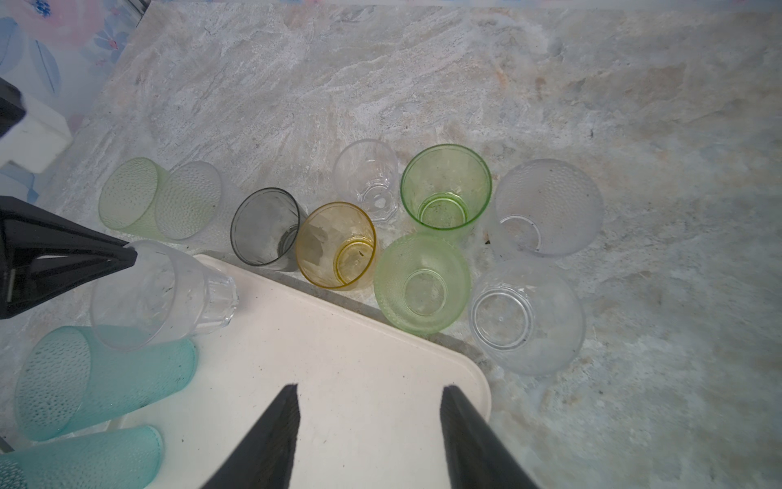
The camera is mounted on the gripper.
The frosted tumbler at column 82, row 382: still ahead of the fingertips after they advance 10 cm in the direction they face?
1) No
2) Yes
1
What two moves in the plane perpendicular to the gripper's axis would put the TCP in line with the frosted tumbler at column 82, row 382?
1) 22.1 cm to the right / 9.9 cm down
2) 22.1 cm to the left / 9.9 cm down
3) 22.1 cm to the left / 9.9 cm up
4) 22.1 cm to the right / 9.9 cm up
2
